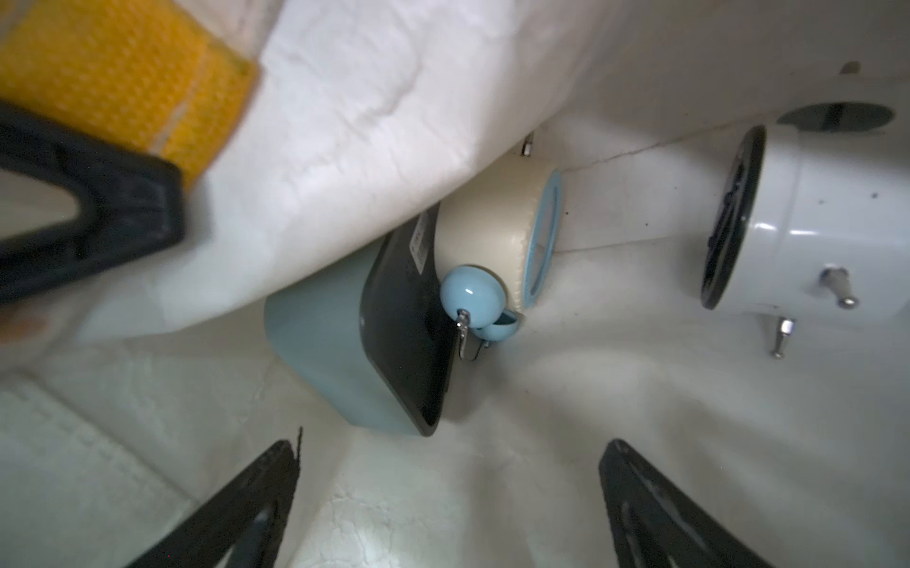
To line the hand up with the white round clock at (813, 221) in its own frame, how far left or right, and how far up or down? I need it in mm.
The gripper should go 128 mm to the right and 55 mm up.
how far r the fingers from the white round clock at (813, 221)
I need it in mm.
It's 148 mm.
